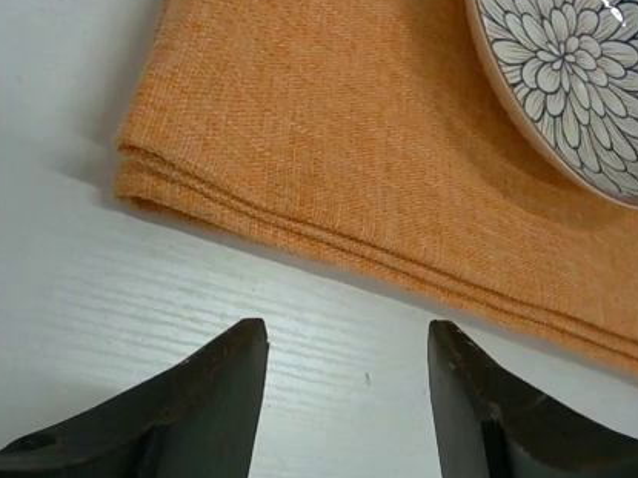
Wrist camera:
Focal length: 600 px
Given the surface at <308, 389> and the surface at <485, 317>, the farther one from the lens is the surface at <485, 317>.
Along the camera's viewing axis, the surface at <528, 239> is 0.295 m out.
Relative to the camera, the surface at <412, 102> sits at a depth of 0.286 m.
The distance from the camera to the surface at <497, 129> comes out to 0.313 m.
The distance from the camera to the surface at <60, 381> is 0.194 m.
